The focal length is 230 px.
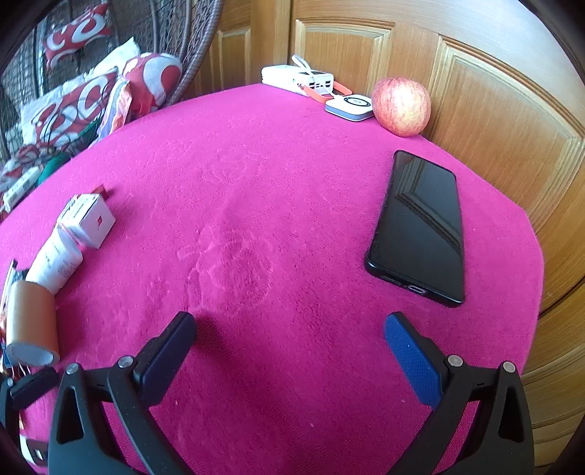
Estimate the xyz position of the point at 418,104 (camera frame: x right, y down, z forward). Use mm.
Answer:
(165, -184, 212)

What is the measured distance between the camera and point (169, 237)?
15.1 cm

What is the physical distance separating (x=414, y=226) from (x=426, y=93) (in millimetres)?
227

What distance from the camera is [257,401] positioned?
9.1 centimetres

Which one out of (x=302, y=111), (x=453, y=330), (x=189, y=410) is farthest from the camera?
(x=302, y=111)

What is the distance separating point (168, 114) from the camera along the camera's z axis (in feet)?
0.993

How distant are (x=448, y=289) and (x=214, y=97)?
1.492 feet

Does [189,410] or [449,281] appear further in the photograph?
[449,281]

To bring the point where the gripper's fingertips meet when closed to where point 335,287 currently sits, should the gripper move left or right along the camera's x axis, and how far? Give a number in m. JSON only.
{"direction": "right", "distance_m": 0.026}

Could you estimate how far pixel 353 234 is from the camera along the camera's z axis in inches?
6.00

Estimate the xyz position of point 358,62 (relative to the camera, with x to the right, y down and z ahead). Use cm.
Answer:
(12.5, -33.7, 29.3)

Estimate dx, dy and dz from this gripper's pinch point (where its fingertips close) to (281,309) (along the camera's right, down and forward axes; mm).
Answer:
(-6, -2, -7)

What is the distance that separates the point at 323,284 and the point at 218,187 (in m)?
0.121

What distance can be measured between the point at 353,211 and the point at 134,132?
36.5cm

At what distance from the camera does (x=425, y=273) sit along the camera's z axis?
122mm

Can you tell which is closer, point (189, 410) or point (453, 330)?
point (189, 410)

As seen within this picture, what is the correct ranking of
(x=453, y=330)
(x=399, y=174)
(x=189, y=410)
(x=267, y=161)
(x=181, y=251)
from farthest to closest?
(x=267, y=161)
(x=399, y=174)
(x=181, y=251)
(x=453, y=330)
(x=189, y=410)

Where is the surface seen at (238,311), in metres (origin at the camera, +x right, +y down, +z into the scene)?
(-0.029, 0.036, 0.120)

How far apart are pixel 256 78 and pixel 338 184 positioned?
51.2 centimetres

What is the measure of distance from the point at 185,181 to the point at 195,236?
7.3cm

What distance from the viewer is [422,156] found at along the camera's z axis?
8.72 inches

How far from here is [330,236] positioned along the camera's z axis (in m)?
0.152

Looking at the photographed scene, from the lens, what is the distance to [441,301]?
0.116m

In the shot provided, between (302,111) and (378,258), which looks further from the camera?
(302,111)

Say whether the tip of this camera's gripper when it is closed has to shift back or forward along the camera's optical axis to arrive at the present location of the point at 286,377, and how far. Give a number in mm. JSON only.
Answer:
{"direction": "back", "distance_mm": 30}

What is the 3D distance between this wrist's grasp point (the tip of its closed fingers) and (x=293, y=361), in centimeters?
3.3

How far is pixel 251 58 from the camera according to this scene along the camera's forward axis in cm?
44.2
